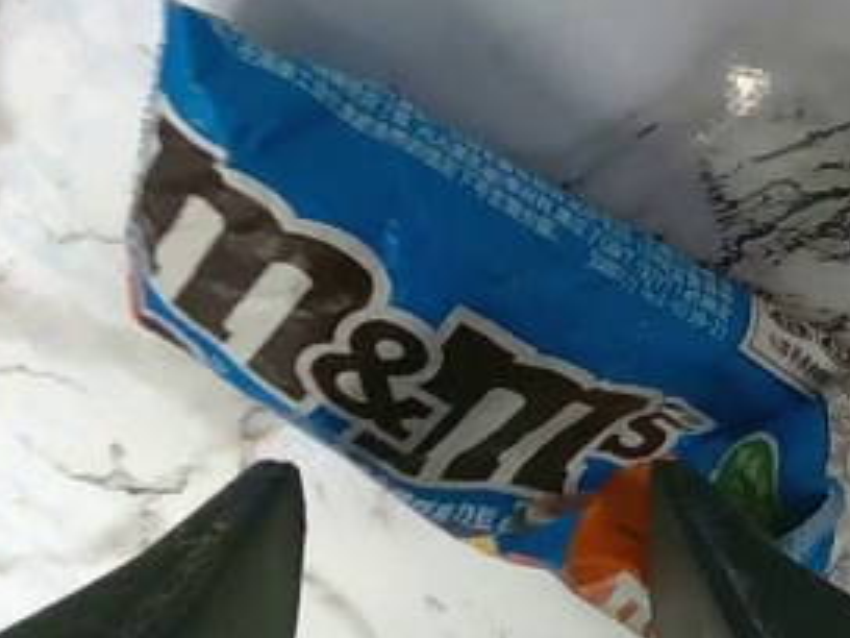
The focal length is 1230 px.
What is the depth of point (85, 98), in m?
0.173
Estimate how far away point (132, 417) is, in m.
0.216
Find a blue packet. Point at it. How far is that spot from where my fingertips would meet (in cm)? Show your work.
Where the fingertips would meet: pixel (470, 488), depth ≈ 14.9 cm
Blue packet: pixel (482, 336), depth ≈ 13.7 cm
Forward = object depth - fingertip depth = 13.7 - 14.9 = -1.2 cm
Right of the fingertips ≈ 0.2 cm
Down from the fingertips ≈ -1.8 cm
Total distance = √(forward² + right² + down²) = √((-1.2)² + 0.2² + (-1.8)²) = 2.2 cm
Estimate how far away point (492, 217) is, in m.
0.133
